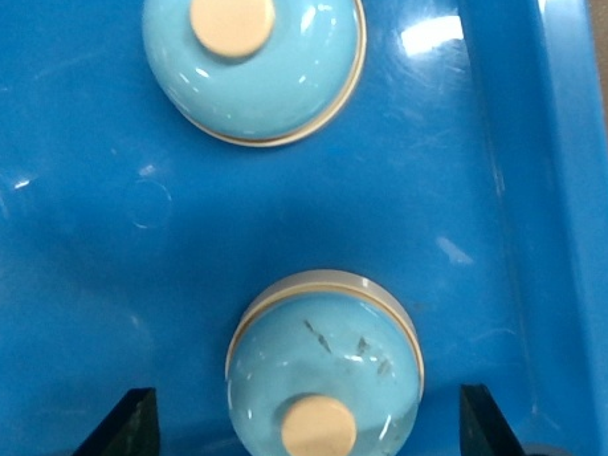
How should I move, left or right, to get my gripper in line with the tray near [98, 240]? left
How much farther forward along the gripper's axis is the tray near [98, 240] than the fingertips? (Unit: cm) 1.4 cm
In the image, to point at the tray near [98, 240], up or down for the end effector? up
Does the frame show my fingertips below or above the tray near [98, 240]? below
